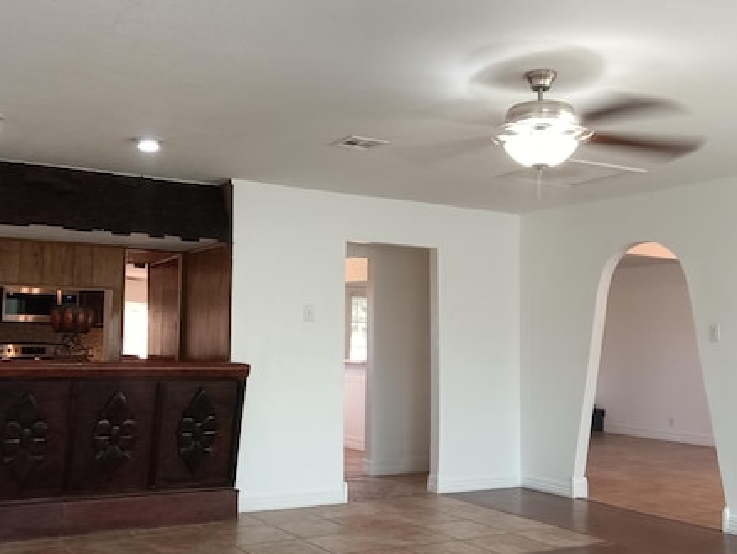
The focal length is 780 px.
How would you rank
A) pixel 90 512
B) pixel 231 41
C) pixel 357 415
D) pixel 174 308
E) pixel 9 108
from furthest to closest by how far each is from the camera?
pixel 357 415
pixel 174 308
pixel 90 512
pixel 9 108
pixel 231 41

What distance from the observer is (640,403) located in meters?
11.3

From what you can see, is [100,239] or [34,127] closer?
[34,127]

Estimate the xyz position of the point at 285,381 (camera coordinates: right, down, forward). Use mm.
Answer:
(-652, 814, 6018)

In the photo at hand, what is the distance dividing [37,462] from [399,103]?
3145mm

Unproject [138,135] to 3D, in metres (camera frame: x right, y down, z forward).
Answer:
(-1.39, -0.85, 4.61)

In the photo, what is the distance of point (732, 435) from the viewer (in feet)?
18.3

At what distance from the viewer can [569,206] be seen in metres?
6.91

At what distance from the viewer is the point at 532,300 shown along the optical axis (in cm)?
724

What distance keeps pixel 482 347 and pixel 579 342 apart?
2.82 ft

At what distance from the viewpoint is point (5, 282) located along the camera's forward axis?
236 inches

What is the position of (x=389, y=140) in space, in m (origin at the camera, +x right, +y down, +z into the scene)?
(0.12, -0.83, 4.74)

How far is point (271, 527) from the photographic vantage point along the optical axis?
17.1ft

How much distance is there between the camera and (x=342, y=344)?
633 centimetres

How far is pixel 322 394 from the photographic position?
619cm

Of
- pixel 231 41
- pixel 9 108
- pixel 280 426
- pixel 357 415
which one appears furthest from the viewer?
pixel 357 415

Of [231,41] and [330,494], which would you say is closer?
[231,41]

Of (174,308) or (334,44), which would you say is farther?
(174,308)

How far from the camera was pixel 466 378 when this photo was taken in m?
7.00

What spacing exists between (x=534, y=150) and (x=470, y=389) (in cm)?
383

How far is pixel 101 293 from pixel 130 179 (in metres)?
1.39

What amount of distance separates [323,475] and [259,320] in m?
1.34

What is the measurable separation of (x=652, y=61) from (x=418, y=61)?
1.01 meters
